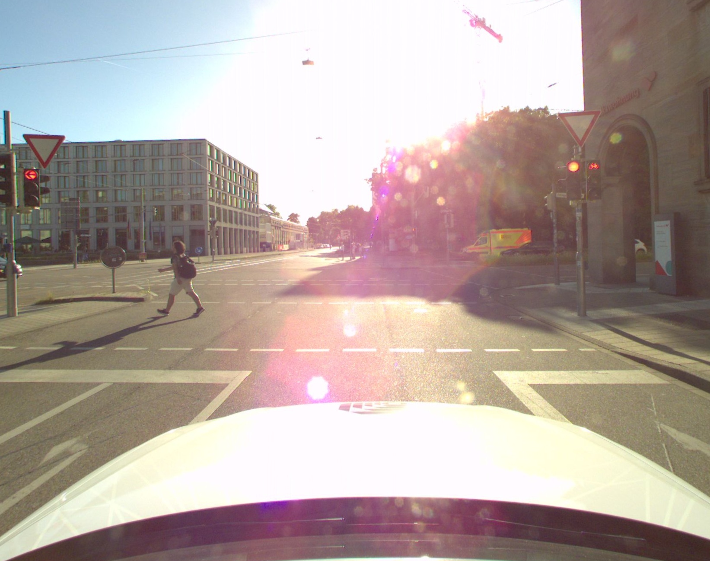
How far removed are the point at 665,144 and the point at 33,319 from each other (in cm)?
1512

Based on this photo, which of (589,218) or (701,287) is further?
(589,218)

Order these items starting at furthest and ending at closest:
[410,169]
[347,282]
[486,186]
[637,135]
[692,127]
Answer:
1. [410,169]
2. [486,186]
3. [347,282]
4. [637,135]
5. [692,127]

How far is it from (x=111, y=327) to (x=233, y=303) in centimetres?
339

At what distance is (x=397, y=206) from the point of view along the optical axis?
50.3 m

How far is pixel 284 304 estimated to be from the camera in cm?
1103

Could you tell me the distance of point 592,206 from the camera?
1369 cm

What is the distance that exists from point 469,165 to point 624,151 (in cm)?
3185

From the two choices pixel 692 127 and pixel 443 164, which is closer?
pixel 692 127

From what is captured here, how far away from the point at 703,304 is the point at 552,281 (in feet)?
25.4

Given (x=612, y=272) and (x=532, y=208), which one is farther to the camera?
(x=532, y=208)

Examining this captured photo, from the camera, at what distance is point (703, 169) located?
8.89 meters

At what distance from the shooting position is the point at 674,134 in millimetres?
9721

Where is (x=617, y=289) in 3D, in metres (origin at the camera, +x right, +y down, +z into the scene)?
(7.34, 0.23, 11.55)

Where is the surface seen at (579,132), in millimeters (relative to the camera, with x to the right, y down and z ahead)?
(4606, -2991, 8214)

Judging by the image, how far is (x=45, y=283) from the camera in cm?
1970

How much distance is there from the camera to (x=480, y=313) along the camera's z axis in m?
9.63

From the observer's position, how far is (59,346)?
6806 mm

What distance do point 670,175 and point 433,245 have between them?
203 feet

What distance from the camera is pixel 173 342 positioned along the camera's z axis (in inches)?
277

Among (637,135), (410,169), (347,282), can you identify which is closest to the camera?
(637,135)

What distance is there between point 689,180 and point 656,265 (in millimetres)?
2153

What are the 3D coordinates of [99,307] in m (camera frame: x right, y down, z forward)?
(-6.24, 0.62, 10.56)
